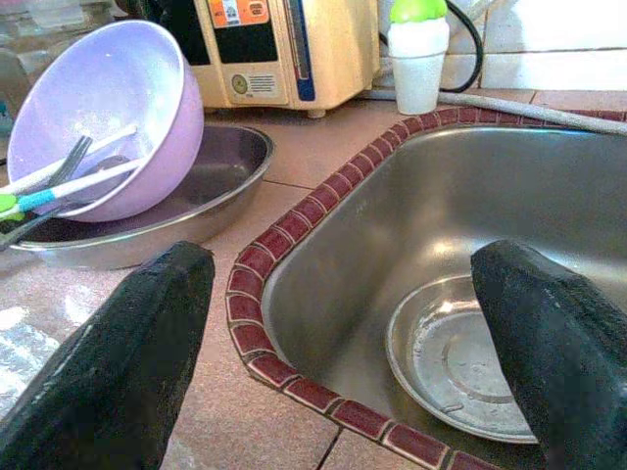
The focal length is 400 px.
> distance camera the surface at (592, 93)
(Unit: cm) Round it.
37 cm
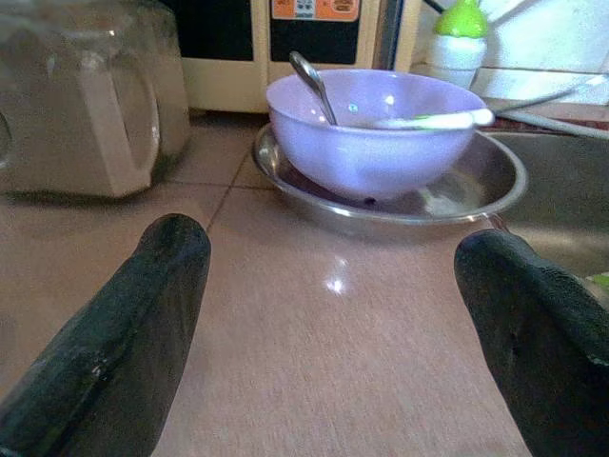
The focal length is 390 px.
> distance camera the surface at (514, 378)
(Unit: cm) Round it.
8 cm
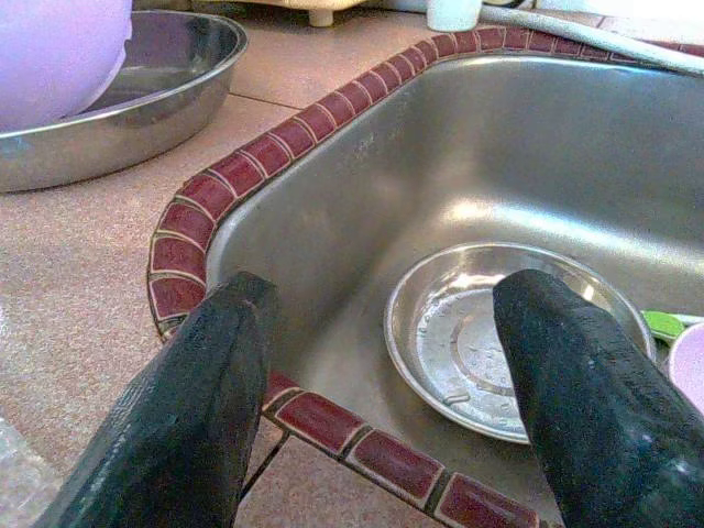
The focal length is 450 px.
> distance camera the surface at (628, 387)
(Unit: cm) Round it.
6 cm
